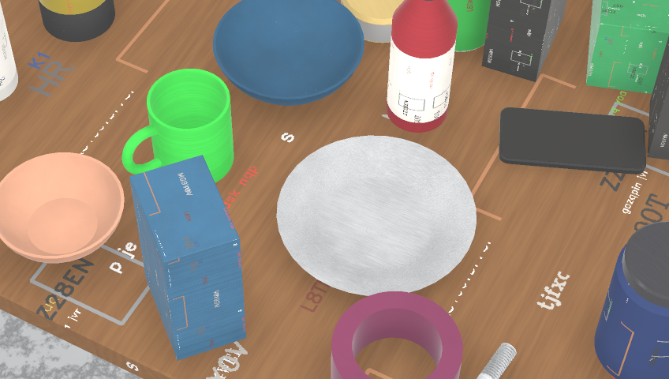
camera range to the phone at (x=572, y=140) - 1.39 m
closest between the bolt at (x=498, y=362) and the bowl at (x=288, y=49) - the bolt
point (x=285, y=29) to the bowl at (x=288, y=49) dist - 0.02 m
